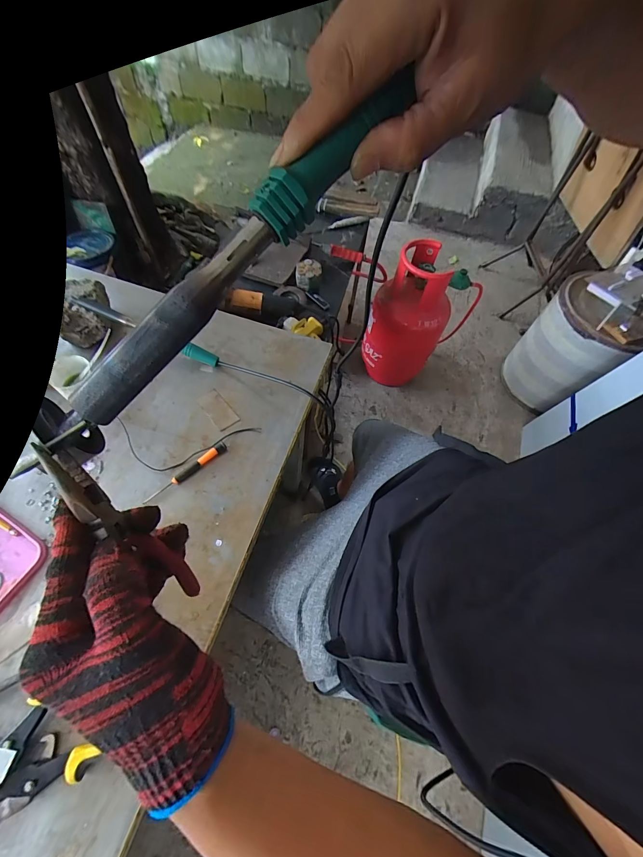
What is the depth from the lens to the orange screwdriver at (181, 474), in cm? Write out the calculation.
Opposite edges: (143, 503), (226, 444)
Actual size across the view ~ 15.9 cm
Apparent size = sqrt((226 - 143)**2 + (503 - 444)**2) = 102 px
Focal length ~ 350 px
Distance from the camera = focal length * actual size / apparent size = 350 * 15.9 / 102 = 54.6 cm
